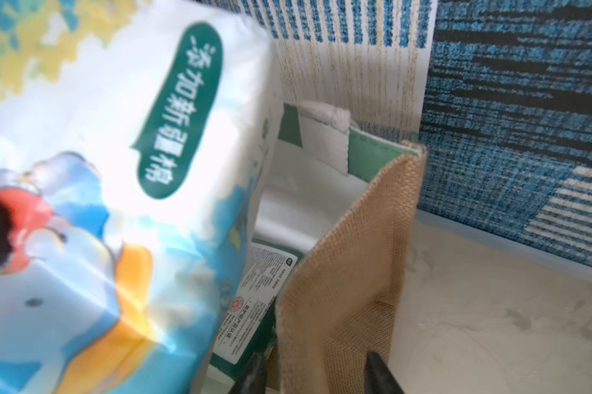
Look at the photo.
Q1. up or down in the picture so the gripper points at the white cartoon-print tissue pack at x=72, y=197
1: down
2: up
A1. 2: up

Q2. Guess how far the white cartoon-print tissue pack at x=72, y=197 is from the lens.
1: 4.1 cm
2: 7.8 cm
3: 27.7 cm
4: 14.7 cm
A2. 2: 7.8 cm

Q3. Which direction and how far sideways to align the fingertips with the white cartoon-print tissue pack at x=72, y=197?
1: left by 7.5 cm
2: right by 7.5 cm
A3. 1: left by 7.5 cm

